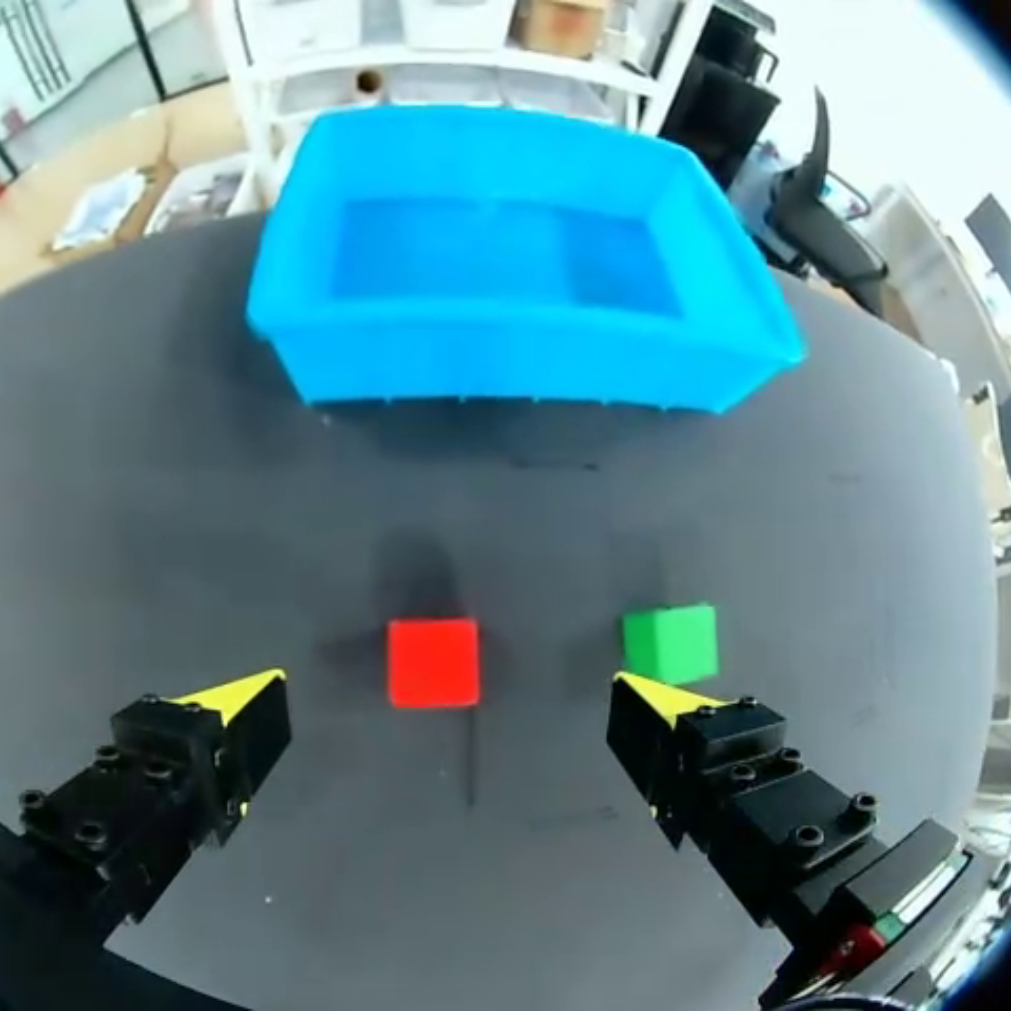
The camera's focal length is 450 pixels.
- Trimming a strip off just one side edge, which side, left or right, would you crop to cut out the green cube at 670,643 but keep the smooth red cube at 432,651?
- right
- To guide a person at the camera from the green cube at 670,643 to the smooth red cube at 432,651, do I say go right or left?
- left
